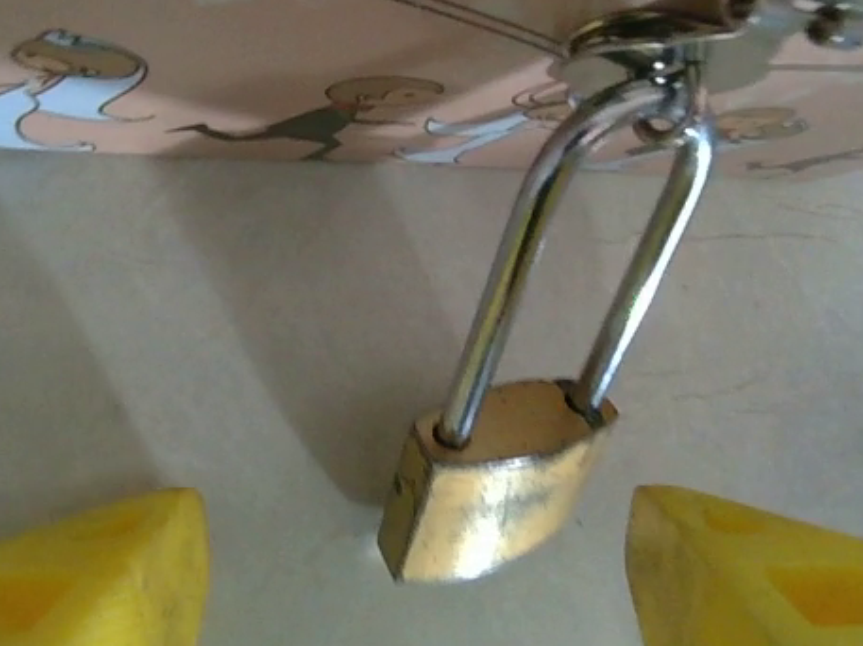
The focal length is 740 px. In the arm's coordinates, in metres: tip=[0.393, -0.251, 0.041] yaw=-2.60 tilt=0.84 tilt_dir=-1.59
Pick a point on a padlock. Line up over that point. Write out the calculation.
Padlock: at (493, 467)
Going straight down, the gripper lands at: (408, 526)
Error right in the image ≈ 0.006 m
Error up in the image ≈ 0.008 m
Image right, in the arm's axes = (cos(yaw), sin(yaw)) = (cos(-2.60), sin(-2.60)) = (-0.857, -0.516)
Image up, in the arm's axes = (-sin(yaw), cos(yaw)) = (0.516, -0.857)
Move = error right * image right + error up * image up = 0.006 * (-0.857, -0.516) + 0.008 * (0.516, -0.857) = (-0.001, -0.010) m
Target = tip + move = (0.393, -0.251) + (-0.001, -0.010) = (0.392, -0.261) m
Distance to move = sqrt((-0.001)^2 + (-0.010)^2) = 0.010 m
Lined up to begin with (within 0.02 m)? 0.010 < 0.02, so yes
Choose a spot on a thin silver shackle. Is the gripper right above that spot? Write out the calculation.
Thin silver shackle: at (624, 104)
Going straight down, the gripper lands at: (408, 526)
Error right in the image ≈ 0.000 m
Error up in the image ≈ 0.042 m
Image right, in the arm's axes = (cos(yaw), sin(yaw)) = (cos(-2.60), sin(-2.60)) = (-0.857, -0.516)
Image up, in the arm's axes = (-sin(yaw), cos(yaw)) = (0.516, -0.857)
Move = error right * image right + error up * image up = 0.000 * (-0.857, -0.516) + 0.042 * (0.516, -0.857) = (0.022, -0.036) m
Target = tip + move = (0.393, -0.251) + (0.022, -0.036) = (0.415, -0.287) m
Distance to move = sqrt(0.022^2 + (-0.036)^2) = 0.042 m
Lined up (within 0.02 m)? 0.042 >= 0.02, so no
